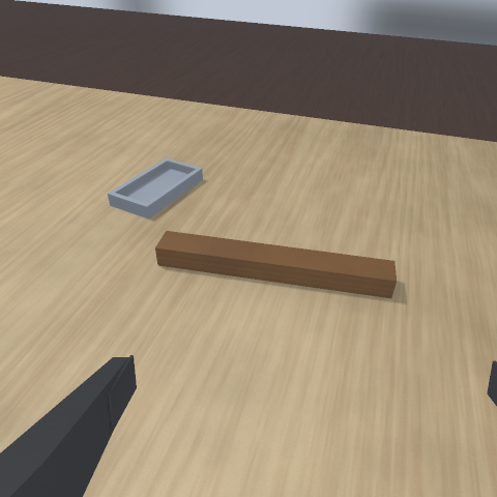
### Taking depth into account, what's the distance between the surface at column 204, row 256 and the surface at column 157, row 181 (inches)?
about 5 inches

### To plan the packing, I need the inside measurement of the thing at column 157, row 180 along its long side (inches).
about 3 inches

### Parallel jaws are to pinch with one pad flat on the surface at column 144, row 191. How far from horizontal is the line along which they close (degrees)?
about 89°

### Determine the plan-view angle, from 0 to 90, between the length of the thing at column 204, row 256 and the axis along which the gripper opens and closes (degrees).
about 8°

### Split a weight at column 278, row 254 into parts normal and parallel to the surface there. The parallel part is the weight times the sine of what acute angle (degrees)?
about 0°

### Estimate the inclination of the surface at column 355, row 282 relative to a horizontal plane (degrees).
about 90°

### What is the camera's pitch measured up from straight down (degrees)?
about 52°

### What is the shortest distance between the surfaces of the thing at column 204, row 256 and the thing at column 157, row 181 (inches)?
about 2 inches

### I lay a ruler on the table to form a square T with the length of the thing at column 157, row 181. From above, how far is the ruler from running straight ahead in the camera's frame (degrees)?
about 61°

